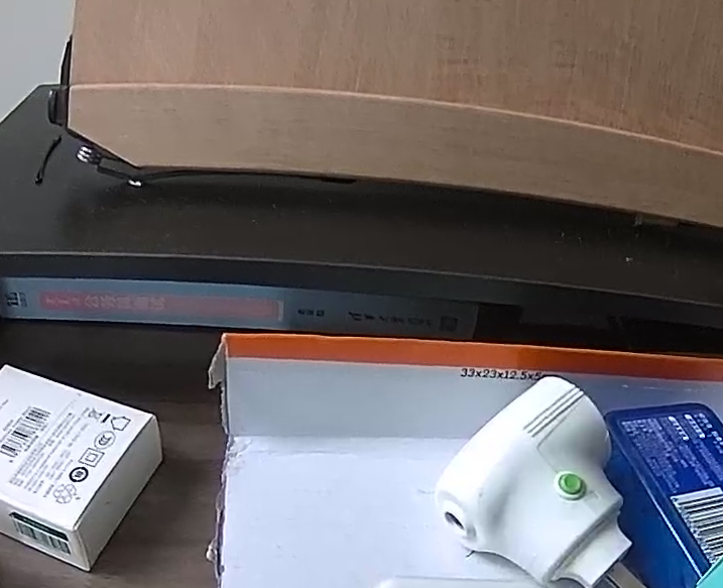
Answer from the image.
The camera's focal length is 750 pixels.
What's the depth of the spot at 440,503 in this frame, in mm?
~246 millimeters

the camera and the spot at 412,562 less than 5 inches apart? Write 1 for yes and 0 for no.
0

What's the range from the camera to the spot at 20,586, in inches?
~9.0 inches

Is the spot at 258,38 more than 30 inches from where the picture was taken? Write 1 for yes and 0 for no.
0

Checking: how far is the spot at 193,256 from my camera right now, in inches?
~10.5 inches

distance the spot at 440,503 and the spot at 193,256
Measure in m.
~0.123 meters

